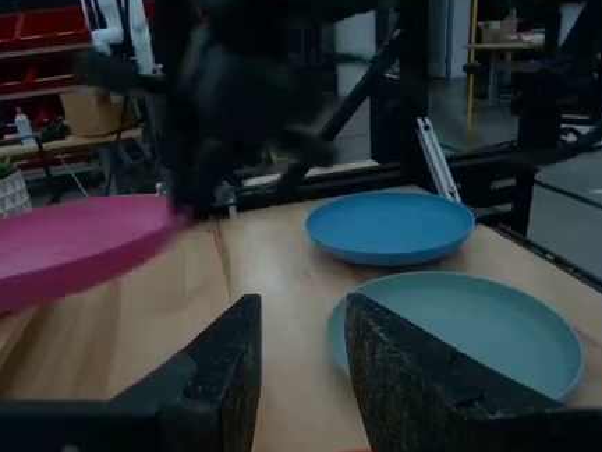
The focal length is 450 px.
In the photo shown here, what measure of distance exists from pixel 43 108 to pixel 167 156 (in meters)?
3.503

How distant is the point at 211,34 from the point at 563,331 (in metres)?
0.334

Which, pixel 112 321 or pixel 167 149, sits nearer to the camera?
pixel 167 149

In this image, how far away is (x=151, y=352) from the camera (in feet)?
1.294

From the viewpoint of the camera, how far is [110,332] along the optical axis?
0.428 metres

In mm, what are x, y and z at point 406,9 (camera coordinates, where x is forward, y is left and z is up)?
(670, -150, 313)

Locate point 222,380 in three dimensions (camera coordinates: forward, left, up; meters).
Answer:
(0.064, 0.011, -0.022)

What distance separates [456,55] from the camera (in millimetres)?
4166

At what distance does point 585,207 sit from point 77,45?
3.719m

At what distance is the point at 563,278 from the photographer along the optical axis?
465mm

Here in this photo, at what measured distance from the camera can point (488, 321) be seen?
0.398 meters

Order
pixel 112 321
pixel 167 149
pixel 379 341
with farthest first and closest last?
pixel 112 321 → pixel 167 149 → pixel 379 341

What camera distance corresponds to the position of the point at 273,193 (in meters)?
0.736

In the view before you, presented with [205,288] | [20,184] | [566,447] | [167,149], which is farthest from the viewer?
[20,184]

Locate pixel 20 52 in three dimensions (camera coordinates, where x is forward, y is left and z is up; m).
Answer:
(3.351, 2.170, 1.343)

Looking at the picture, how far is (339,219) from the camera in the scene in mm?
630

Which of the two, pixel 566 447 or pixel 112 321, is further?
pixel 112 321

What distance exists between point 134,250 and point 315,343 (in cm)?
18.5

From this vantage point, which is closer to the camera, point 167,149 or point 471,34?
point 167,149

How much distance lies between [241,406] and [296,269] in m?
0.452

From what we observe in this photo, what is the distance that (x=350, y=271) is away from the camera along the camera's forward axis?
511mm

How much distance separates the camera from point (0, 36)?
3.463m

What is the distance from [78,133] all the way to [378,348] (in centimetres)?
288.8
